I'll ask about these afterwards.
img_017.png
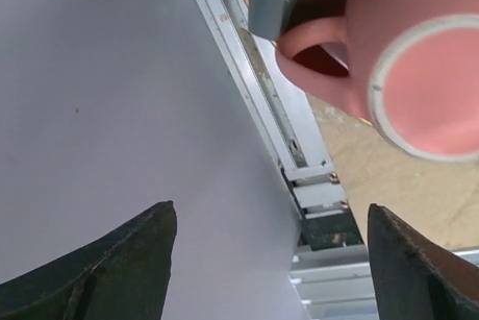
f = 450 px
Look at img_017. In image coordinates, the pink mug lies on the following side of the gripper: right.
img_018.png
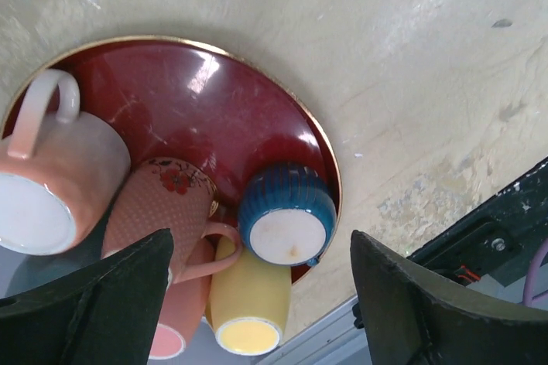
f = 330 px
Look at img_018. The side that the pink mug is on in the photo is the left.
